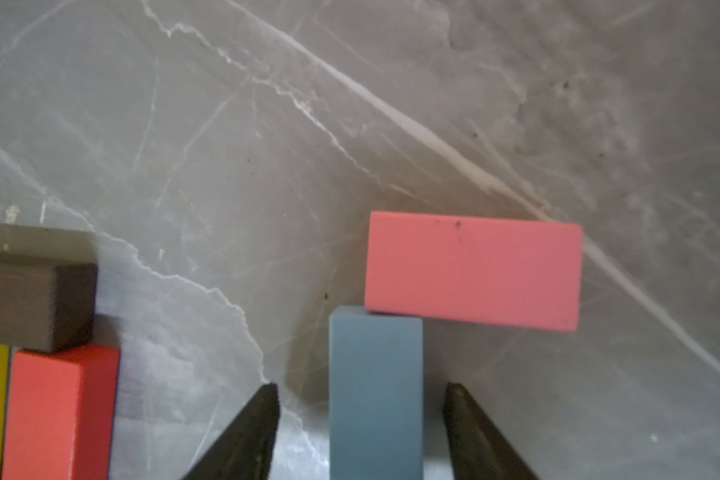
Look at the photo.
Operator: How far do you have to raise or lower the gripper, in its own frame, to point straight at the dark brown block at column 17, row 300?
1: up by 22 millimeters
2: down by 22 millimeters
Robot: 1
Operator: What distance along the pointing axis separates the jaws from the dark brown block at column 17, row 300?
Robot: 20 millimeters
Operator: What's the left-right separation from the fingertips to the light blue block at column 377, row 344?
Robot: right by 6 millimeters
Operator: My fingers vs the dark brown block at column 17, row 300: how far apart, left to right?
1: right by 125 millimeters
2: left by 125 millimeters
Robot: 2
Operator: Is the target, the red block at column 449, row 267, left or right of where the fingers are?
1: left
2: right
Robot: 2
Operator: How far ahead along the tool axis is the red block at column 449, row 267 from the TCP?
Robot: 10 millimeters
